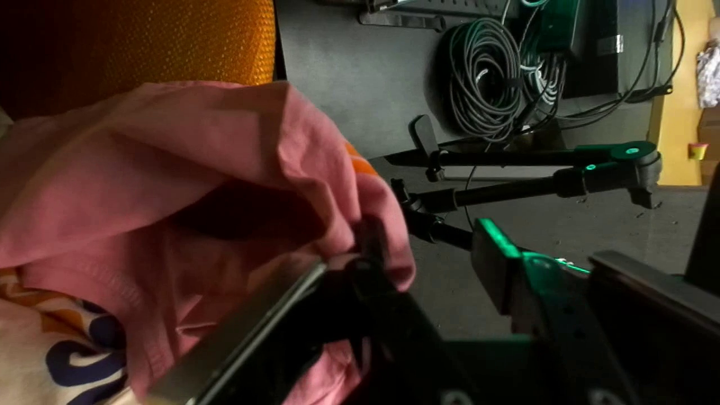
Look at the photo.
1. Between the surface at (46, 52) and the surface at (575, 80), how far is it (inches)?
31.2 inches
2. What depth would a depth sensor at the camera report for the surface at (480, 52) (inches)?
21.8 inches
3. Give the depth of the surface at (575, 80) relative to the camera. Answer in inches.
30.3 inches
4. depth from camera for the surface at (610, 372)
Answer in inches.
2.9 inches
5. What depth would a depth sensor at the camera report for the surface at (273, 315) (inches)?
3.8 inches
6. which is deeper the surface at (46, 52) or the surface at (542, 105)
The surface at (542, 105)
